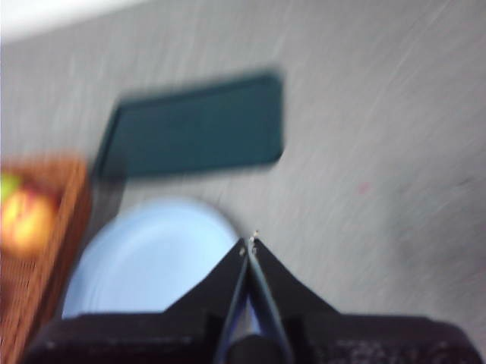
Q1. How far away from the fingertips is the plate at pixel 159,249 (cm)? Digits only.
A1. 28.0

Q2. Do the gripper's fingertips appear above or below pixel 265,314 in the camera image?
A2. Above

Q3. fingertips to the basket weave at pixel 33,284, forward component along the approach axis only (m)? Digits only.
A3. 0.169

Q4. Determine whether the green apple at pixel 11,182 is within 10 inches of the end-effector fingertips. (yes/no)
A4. No

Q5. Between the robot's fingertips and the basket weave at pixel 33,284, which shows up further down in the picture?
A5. The basket weave at pixel 33,284

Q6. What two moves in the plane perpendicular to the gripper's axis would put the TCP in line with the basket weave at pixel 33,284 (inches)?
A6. 8.5 to the left, 5.9 down

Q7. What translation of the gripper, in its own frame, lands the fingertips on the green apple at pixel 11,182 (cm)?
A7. 30.2 to the left, 8.7 down, 29.3 forward

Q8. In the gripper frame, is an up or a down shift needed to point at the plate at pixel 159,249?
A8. down

